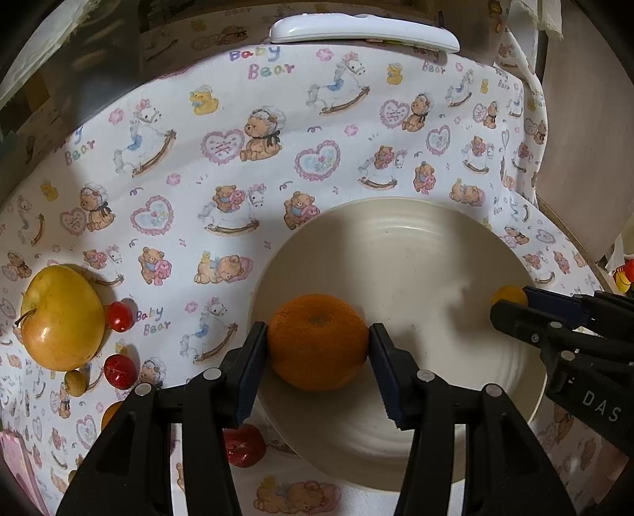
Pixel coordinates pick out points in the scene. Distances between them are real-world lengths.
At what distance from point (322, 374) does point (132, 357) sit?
0.154m

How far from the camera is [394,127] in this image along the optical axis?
0.557ft

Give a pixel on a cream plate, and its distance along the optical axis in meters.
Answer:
(416, 254), 0.171 meters

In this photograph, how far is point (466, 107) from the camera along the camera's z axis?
17.6 centimetres

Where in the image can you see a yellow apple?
(61, 317)

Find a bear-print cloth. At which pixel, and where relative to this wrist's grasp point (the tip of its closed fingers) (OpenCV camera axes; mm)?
(222, 167), offset (-63, -101, 17)

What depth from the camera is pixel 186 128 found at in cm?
11.6

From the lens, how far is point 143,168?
4.73 inches

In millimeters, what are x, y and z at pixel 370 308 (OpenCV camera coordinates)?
(35, 27, 150)

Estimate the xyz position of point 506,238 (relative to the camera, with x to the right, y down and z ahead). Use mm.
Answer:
(223, -31, 218)

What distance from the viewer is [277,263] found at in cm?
15.1

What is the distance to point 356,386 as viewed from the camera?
12.3 centimetres

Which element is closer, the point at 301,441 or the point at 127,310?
the point at 301,441

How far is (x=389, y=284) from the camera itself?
0.158 meters

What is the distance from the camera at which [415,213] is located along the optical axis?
0.582 feet

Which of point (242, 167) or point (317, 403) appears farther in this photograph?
point (242, 167)

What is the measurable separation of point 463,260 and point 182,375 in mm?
220

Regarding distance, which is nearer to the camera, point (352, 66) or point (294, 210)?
point (352, 66)

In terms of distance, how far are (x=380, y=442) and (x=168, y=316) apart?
0.559 ft

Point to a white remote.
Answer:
[365, 31]

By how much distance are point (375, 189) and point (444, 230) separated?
0.074 m

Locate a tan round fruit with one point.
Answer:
(75, 382)
